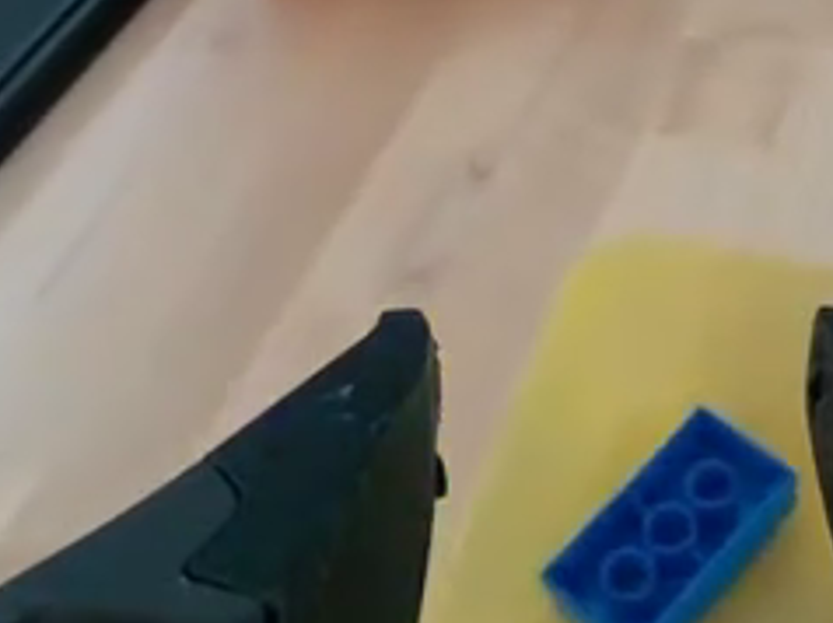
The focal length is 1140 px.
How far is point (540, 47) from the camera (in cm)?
45.5
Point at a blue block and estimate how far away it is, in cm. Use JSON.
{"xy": [666, 544], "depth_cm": 29.1}
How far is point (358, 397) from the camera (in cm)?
8.6
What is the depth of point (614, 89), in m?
0.431
